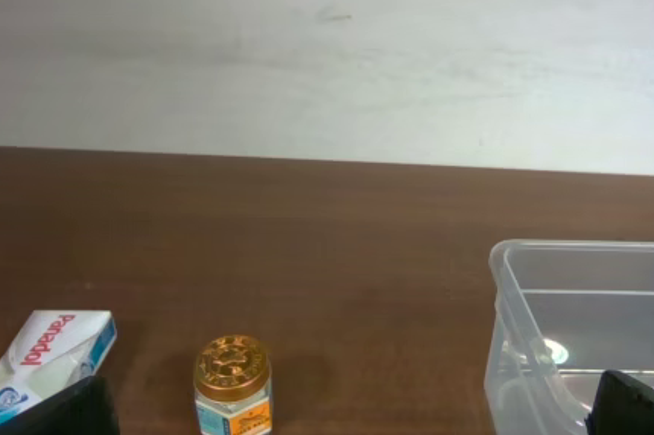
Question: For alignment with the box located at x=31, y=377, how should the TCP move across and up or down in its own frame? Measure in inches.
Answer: 7.1 inches left, 4.7 inches down.

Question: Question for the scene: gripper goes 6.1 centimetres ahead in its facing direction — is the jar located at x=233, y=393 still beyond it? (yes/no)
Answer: Yes.

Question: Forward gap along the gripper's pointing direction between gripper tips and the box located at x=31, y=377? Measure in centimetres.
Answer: 13.2 centimetres.

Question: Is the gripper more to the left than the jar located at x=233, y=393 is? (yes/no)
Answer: No.

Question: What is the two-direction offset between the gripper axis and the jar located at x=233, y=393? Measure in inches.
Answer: 2.5 inches left, 4.5 inches down.

